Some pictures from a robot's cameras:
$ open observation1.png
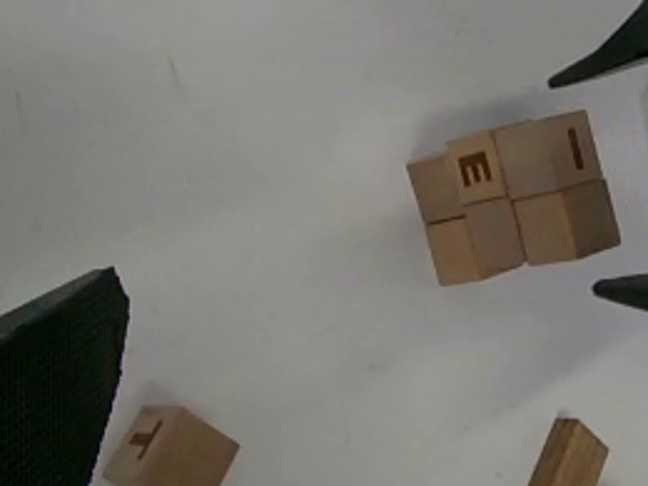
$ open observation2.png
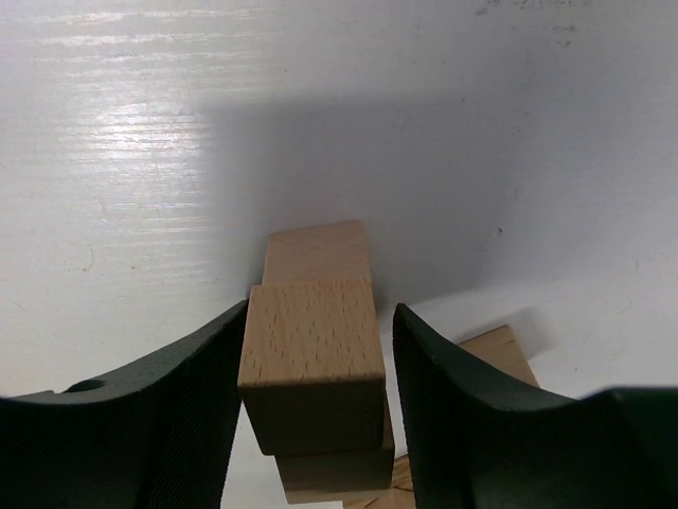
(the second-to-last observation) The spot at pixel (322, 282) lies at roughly 42.9cm from the camera.
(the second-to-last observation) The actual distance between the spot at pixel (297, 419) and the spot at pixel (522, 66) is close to 23.0cm.
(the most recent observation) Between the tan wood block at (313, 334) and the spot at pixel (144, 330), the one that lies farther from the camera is the spot at pixel (144, 330).
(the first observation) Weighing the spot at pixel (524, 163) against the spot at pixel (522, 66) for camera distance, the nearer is the spot at pixel (524, 163).
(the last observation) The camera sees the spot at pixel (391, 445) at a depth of 10.1cm.
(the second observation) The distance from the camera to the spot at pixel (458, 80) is 10.4cm.
